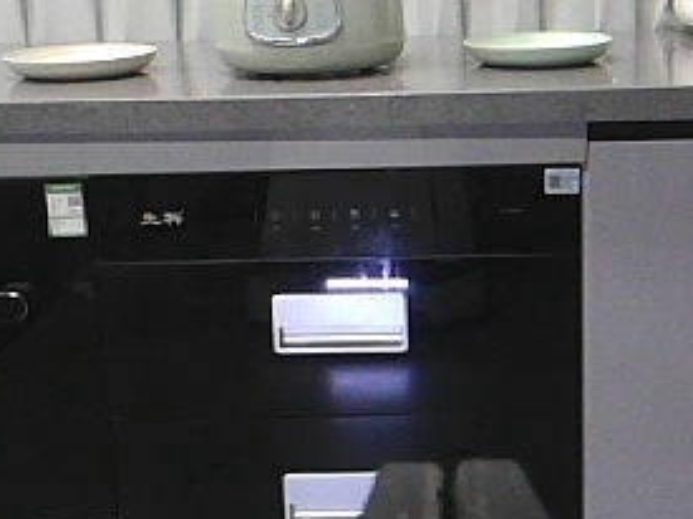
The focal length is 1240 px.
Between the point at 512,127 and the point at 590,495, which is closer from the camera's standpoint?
the point at 512,127

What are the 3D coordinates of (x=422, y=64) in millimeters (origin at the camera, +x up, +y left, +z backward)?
(260, -101, -1662)

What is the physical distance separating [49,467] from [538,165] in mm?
724

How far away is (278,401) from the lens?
1.573m

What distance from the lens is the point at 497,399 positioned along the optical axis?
60.66 inches

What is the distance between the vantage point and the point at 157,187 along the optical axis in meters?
1.505

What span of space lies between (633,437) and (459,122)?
1.484 feet

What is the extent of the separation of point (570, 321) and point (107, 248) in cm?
56.4

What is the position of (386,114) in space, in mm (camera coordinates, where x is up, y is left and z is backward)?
(167, -47, -1440)

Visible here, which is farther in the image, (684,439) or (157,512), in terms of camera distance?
(157,512)

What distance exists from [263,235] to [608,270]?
1.359 feet

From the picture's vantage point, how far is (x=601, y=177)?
1.439m

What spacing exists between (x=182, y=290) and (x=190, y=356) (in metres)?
0.085

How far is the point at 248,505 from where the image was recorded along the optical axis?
1.619 m

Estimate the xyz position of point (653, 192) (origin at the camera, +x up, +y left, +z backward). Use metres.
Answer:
(0.078, -0.359, -1.437)

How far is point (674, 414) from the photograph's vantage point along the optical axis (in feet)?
4.983

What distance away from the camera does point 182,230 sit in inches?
59.75

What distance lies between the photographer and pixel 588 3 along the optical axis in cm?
200.1

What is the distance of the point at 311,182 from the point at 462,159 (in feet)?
0.592

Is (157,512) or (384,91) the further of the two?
(157,512)

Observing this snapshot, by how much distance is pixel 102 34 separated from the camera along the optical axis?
2.132 m
